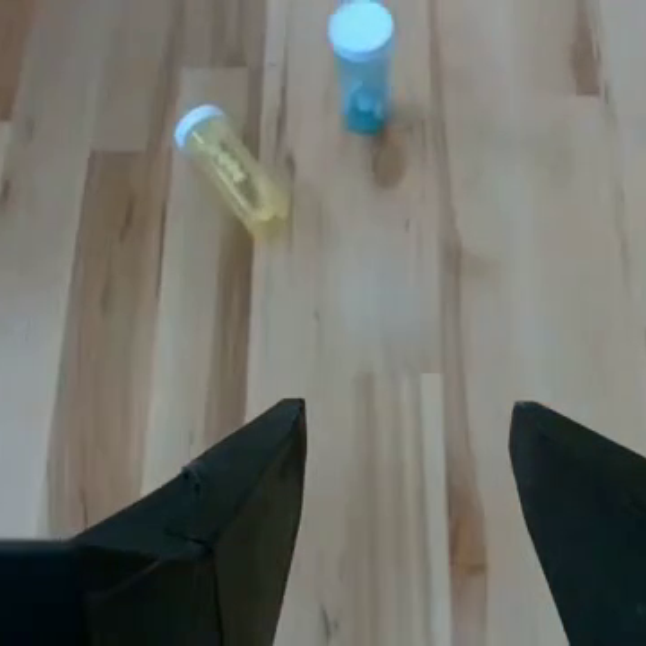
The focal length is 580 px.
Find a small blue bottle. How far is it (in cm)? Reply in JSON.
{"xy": [359, 29], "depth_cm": 23.8}
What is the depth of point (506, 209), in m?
0.278
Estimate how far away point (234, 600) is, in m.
0.063
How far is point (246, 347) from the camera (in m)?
0.262
